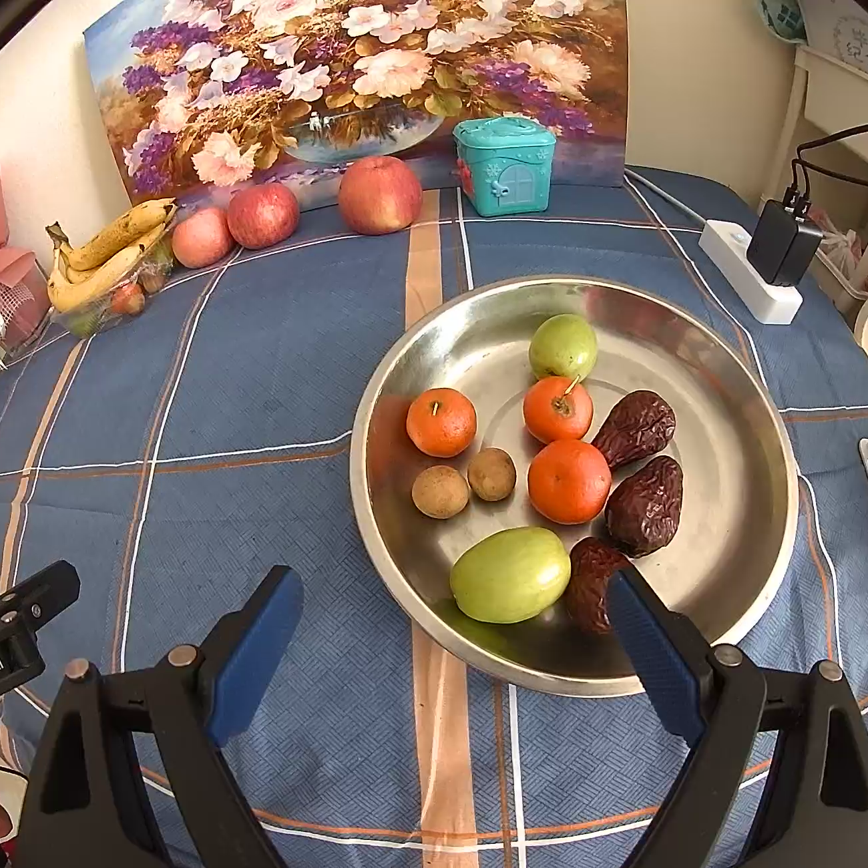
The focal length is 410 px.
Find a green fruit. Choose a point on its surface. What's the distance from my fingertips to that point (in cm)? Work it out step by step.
Where the fingertips would meet: pixel (455, 571), depth ≈ 12.9 cm
Green fruit: pixel (510, 574), depth ≈ 15.4 cm
Ahead = object depth − fingertip depth = 15.4 − 12.9 = 2.5 cm
Right of the fingertips ≈ 2.2 cm
Down from the fingertips ≈ 0.8 cm
Straight-line distance = √(ahead² + right² + down²) = √(2.5² + 2.2² + 0.8²) = 3.4 cm
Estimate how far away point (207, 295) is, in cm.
31.1
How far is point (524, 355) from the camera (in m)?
0.243
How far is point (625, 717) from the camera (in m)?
0.147
